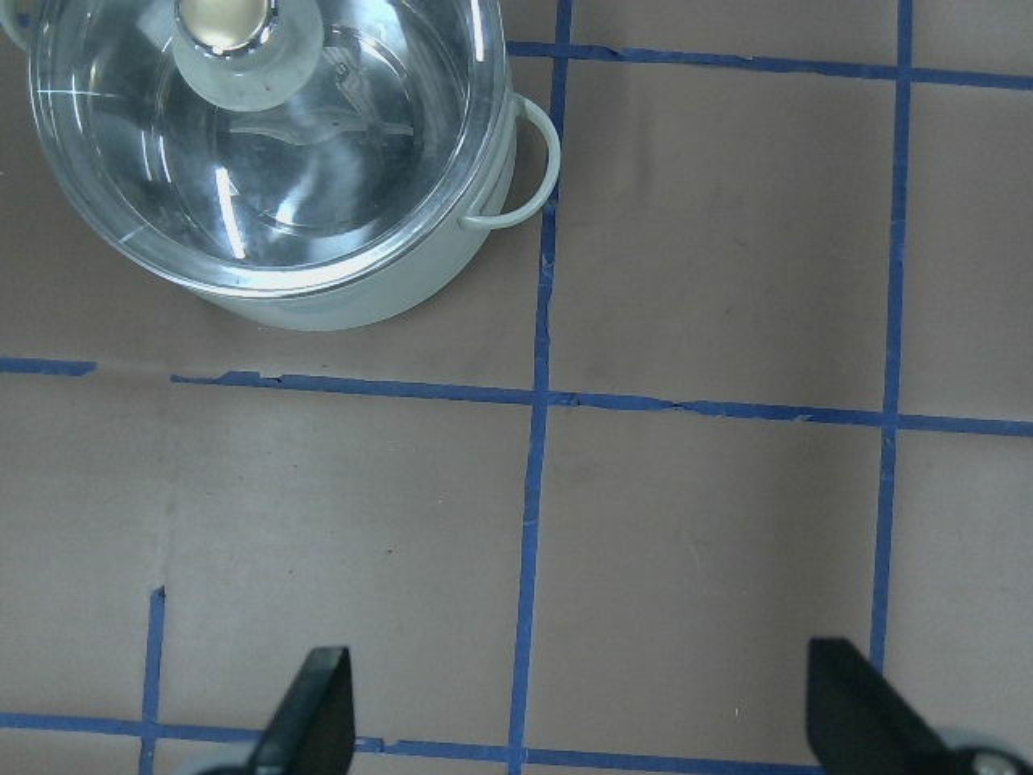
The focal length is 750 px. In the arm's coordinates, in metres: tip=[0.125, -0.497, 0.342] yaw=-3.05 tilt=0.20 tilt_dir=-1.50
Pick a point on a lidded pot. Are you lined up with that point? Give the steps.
Lidded pot: pixel (323, 301)
Going straight down, the gripper lands at: (539, 521)
Gap right in the picture: about -0.113 m
Gap up in the picture: about 0.127 m
Picture right, in the arm's axes = (cos(yaw), sin(yaw)) = (cos(-3.05), sin(-3.05)) = (-0.996, -0.091)
Picture up, in the arm's axes = (-sin(yaw), cos(yaw)) = (0.091, -0.996)
Move = gap right * picture right + gap up * picture up = -0.113 * (-0.996, -0.091) + 0.127 * (0.091, -0.996) = (0.124, -0.116) m
New position = tip + move = (0.125, -0.497) + (0.124, -0.116) = (0.249, -0.613) m
Length of the move = sqrt(0.124^2 + (-0.116)^2) = 0.170 m
Lined up (within 0.02 m)? 0.170 >= 0.02, so no
